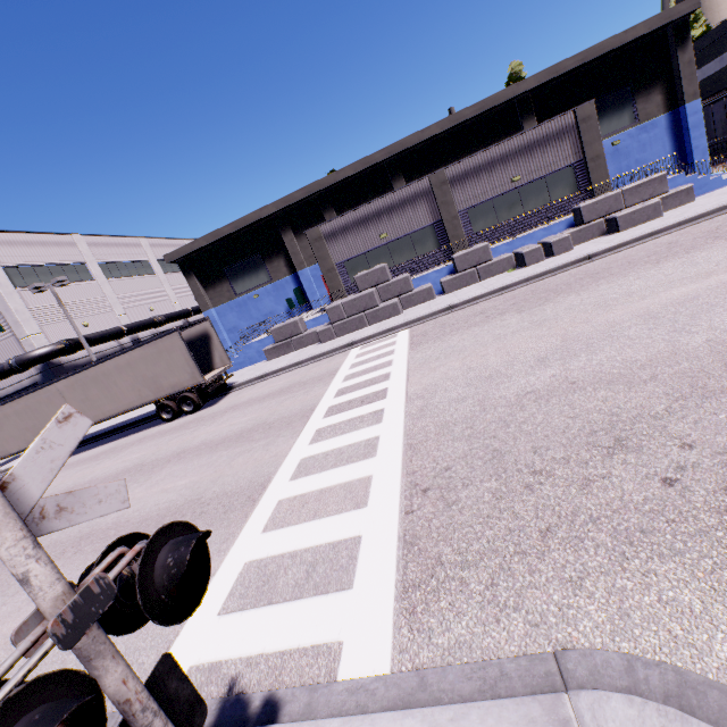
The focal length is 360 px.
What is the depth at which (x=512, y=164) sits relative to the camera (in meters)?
20.3

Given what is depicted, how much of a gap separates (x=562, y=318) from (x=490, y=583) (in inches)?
329

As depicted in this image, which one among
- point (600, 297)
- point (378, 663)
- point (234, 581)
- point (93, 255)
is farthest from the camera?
point (93, 255)

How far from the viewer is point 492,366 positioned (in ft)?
28.6

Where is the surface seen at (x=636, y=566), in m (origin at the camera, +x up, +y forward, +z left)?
(-1.78, 3.19, -2.40)

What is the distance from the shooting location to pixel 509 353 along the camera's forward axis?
9039mm

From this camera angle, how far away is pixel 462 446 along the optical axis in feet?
19.6

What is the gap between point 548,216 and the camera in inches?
822

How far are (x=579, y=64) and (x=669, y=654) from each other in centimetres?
3348

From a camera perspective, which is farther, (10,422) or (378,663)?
(10,422)

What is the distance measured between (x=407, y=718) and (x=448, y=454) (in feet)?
12.1

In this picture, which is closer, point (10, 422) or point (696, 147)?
point (10, 422)

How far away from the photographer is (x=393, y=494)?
5504mm

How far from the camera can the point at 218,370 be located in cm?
1848

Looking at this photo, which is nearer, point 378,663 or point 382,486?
point 378,663

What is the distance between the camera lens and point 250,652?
3889 millimetres

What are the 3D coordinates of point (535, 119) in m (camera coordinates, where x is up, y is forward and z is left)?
(17.47, 26.06, -12.34)

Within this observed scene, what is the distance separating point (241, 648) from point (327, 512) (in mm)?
2051

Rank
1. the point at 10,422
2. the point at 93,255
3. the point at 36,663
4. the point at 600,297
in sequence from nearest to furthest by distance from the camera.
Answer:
the point at 36,663, the point at 600,297, the point at 10,422, the point at 93,255

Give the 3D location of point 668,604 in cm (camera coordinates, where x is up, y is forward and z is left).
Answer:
(-188, 283, -238)

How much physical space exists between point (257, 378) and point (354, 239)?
10.5 m

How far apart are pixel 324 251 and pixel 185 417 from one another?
12611 millimetres

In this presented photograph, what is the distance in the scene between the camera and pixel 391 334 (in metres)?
17.0
